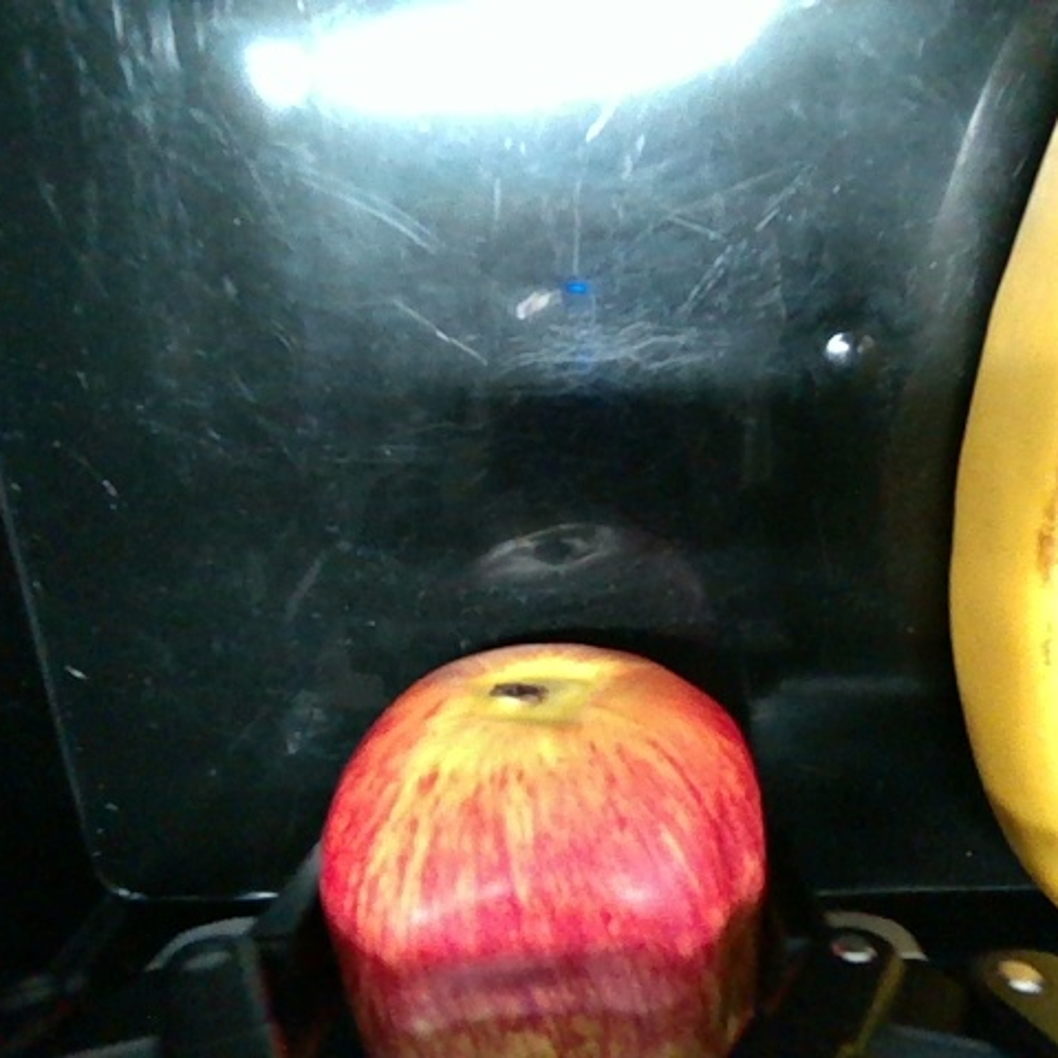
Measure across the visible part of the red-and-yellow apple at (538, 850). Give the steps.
Real size: about 6.5 cm
Opposite edges: (322, 850), (765, 850)
Apparent size = 765 - 322 = 443 px
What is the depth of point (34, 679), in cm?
15.8
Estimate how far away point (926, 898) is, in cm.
17.4
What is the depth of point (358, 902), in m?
0.115
